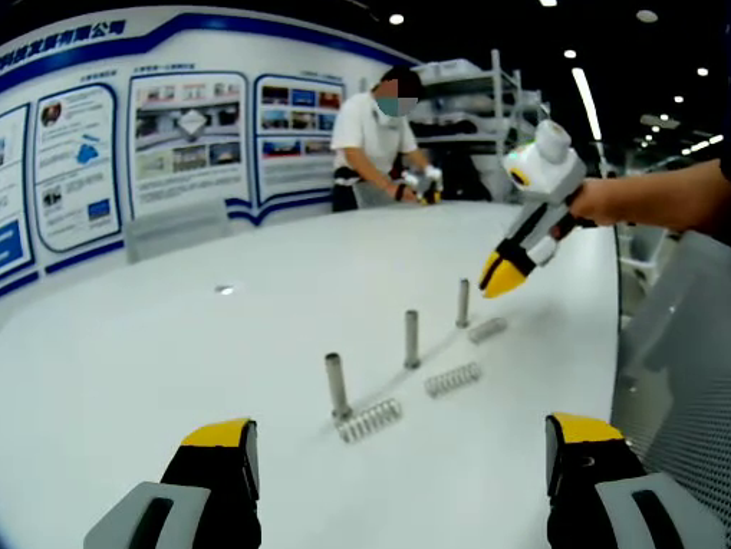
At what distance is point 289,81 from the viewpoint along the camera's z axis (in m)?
2.24

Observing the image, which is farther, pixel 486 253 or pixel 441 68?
pixel 441 68

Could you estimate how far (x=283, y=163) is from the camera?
2457 mm

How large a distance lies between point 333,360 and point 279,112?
2.63 metres

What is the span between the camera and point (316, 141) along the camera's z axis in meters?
2.63

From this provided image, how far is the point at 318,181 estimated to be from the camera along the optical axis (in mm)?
2743

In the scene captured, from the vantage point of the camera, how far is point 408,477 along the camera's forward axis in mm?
168

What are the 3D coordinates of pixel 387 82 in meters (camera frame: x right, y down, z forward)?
(0.083, -0.926, 1.260)

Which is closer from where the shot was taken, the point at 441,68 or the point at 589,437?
the point at 589,437

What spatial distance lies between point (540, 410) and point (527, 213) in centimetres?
22.2

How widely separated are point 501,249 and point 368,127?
4.299 ft

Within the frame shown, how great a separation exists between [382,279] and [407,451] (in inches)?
14.17

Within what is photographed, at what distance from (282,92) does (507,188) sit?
85.33 inches

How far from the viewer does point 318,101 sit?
8.254ft

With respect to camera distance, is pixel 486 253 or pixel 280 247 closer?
pixel 486 253

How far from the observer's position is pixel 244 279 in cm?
57.8

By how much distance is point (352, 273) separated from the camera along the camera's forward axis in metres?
0.57

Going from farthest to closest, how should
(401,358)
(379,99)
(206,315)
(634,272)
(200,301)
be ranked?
(379,99) → (634,272) → (200,301) → (206,315) → (401,358)

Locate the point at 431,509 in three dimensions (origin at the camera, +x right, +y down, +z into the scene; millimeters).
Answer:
(36, 143, 142)

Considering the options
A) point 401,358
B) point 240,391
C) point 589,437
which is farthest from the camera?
point 401,358

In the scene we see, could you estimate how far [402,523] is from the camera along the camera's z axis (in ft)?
0.44

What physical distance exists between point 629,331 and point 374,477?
34.7 centimetres

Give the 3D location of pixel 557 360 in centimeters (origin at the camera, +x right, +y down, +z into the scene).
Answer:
(19.9, 9.0, 26.3)
